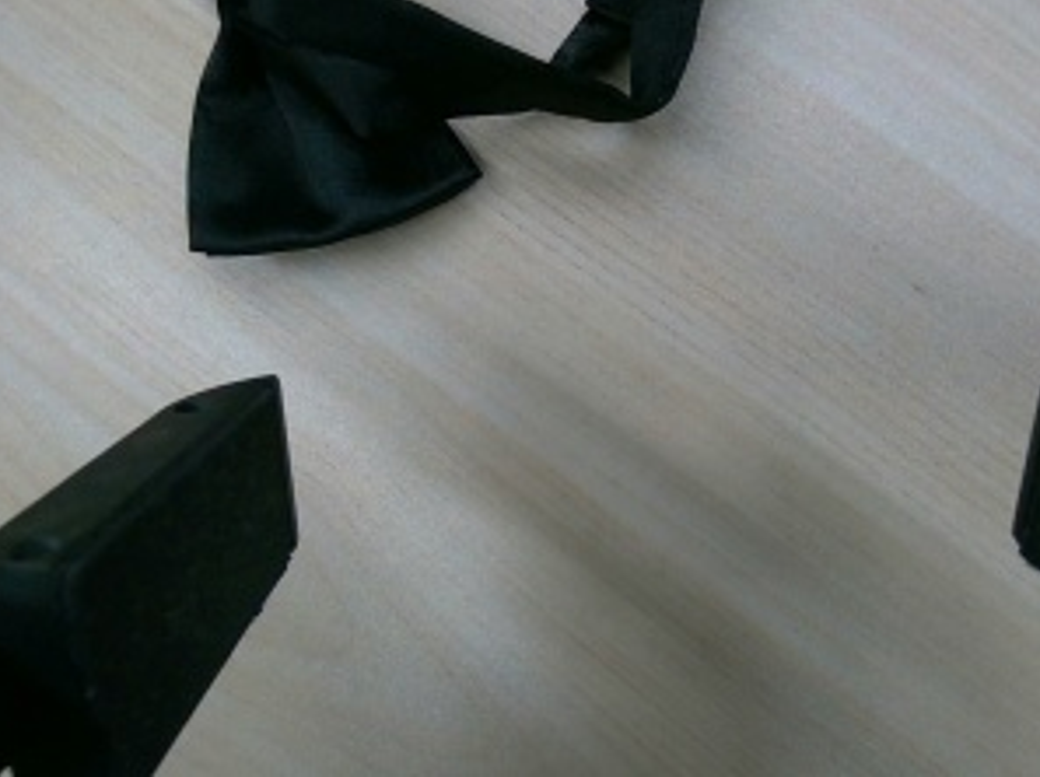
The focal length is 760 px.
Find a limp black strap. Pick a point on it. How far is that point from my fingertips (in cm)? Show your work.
Where the fingertips would meet: at (647, 400), depth ≈ 11.2 cm
Limp black strap: at (285, 152), depth ≈ 12.6 cm
Ahead = object depth − fingertip depth = 12.6 − 11.2 = 1.4 cm
Right of the fingertips ≈ -5.9 cm
Down from the fingertips ≈ -4.1 cm
Total distance = √(ahead² + right² + down²) = √(1.4² + (-5.9)² + (-4.1)²) = 7.3 cm
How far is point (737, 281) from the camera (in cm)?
13.3
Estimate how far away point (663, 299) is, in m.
0.134
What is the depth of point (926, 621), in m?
0.131
